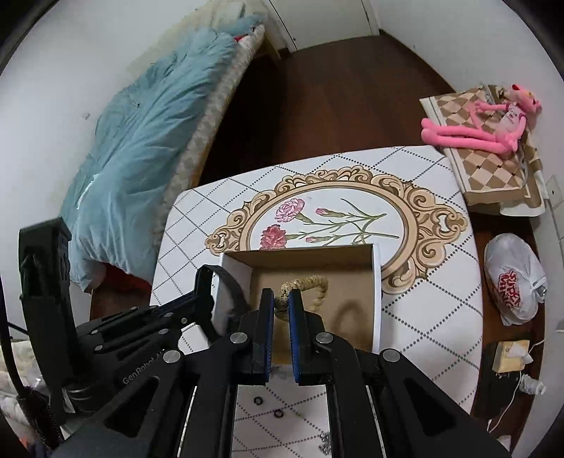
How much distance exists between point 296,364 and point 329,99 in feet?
4.40

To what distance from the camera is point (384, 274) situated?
0.24m

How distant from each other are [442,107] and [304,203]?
0.68 meters

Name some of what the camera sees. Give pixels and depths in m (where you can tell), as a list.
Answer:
- beaded bracelet (310, 285)
- open cardboard box (376, 282): 0.175 m

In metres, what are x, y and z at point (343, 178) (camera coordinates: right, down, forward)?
(0.096, -0.091, 0.309)

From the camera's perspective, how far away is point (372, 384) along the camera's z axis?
0.206ft

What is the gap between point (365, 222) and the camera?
0.27 m

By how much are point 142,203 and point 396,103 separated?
121.2 cm

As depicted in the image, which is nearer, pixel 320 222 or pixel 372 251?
pixel 372 251

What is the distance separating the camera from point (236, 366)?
6.7cm

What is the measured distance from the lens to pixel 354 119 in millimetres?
930

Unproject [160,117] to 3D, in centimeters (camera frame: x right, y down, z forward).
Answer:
(-34.9, -35.9, 49.4)

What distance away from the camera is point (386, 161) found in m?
0.29

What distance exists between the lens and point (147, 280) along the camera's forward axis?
423mm

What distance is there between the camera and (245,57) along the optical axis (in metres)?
0.87

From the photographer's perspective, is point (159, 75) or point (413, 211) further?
point (159, 75)

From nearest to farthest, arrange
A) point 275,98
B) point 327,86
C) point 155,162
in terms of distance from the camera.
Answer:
point 155,162 → point 327,86 → point 275,98

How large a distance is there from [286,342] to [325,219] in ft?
0.56
